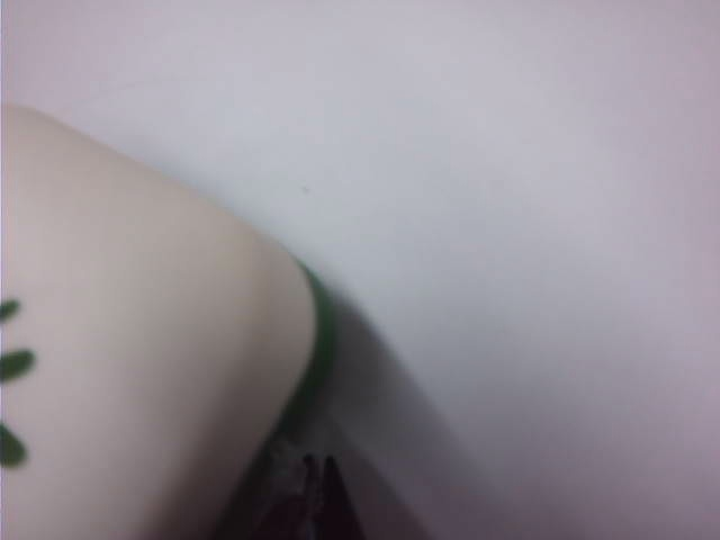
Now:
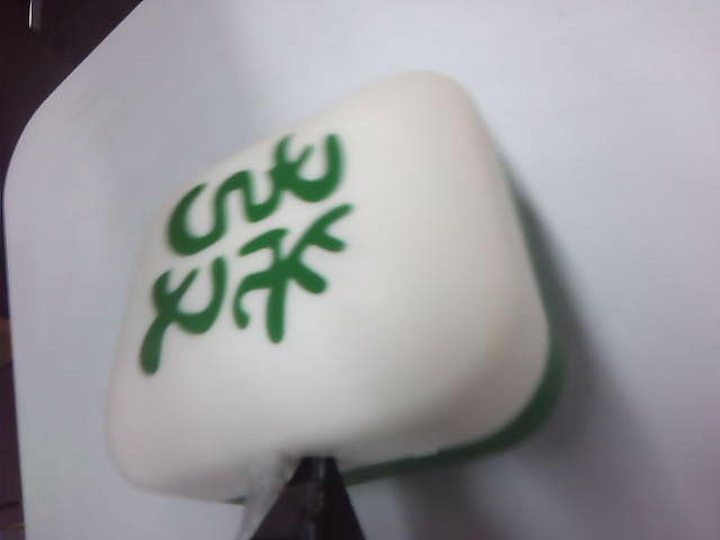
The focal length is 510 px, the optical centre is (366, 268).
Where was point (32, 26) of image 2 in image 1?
out of view
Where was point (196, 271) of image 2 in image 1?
out of view
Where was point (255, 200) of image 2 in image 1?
out of view
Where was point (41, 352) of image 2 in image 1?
out of view
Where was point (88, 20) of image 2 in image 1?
out of view
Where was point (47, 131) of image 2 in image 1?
out of view
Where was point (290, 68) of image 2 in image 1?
out of view
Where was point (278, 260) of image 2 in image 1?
out of view
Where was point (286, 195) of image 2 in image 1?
out of view
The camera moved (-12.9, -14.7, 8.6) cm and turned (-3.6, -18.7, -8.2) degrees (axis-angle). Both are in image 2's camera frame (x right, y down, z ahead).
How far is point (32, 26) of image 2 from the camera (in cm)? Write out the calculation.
Same point in image 1: out of view, so can't triangulate
Estimated depth: about 174.5 cm
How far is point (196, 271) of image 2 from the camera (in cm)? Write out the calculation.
Same point in image 1: out of view, so can't triangulate
Estimated depth: about 12.3 cm
